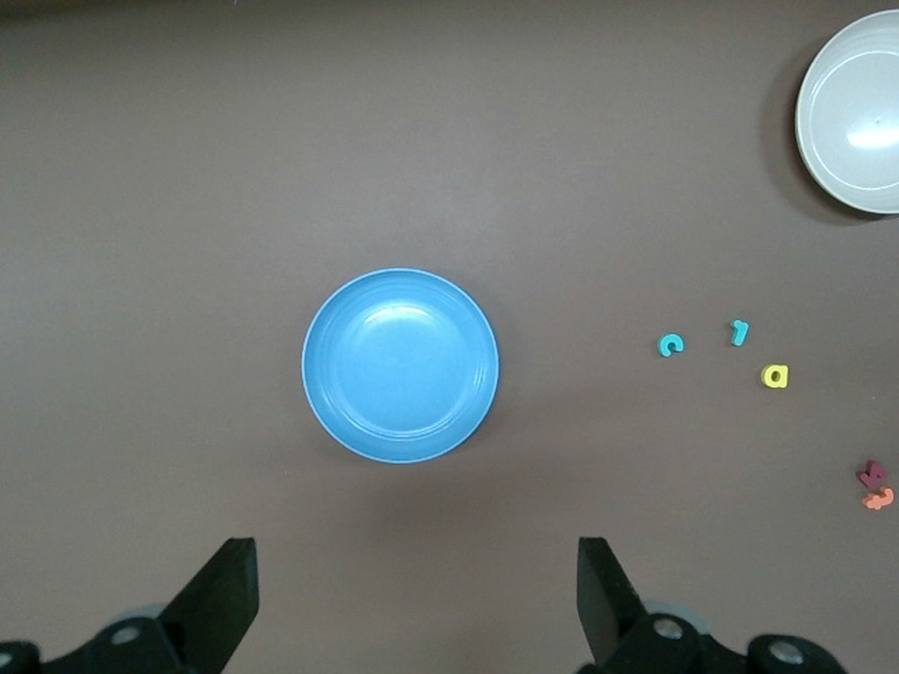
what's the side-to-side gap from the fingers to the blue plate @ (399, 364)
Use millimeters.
left 47 millimeters
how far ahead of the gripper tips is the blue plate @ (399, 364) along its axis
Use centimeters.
about 40.6 centimeters
